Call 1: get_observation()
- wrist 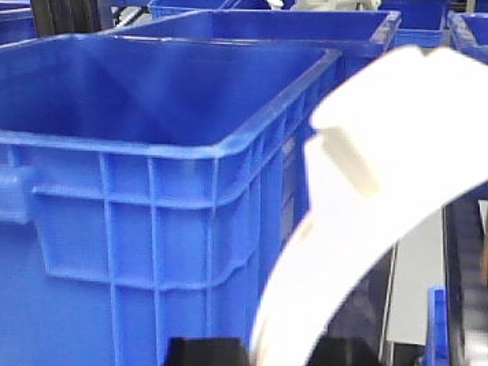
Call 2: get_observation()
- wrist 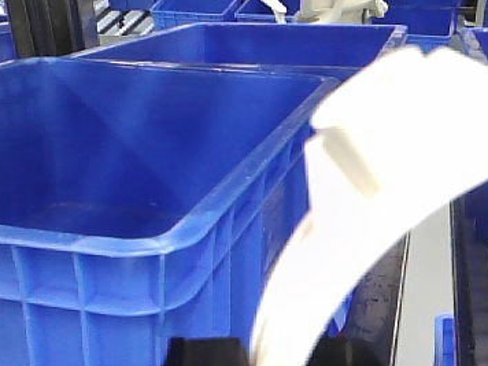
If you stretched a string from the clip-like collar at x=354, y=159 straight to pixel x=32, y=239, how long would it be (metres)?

Close to 0.201 meters.

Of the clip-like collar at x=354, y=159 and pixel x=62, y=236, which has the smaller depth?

Closer: the clip-like collar at x=354, y=159

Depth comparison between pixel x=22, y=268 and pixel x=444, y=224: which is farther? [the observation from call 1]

Pixel x=444, y=224 is further.

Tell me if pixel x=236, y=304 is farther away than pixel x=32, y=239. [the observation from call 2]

yes

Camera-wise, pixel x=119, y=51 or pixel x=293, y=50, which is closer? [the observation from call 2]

Should be pixel x=119, y=51.

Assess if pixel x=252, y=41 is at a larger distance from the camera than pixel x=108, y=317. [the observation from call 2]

yes

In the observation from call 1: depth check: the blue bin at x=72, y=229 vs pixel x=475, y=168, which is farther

The blue bin at x=72, y=229 sits farther back.

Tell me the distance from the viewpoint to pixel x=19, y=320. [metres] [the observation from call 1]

Roughly 0.412 meters from the viewpoint.

